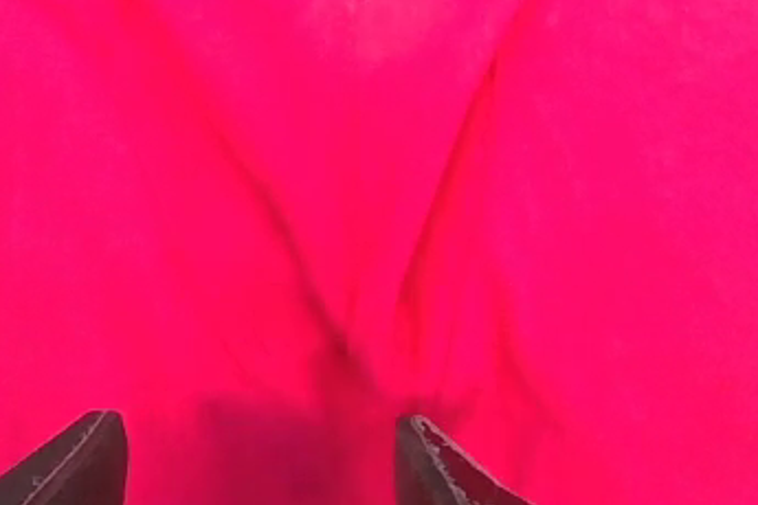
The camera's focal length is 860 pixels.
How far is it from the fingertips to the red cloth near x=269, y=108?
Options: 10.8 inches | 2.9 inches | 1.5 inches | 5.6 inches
2.9 inches

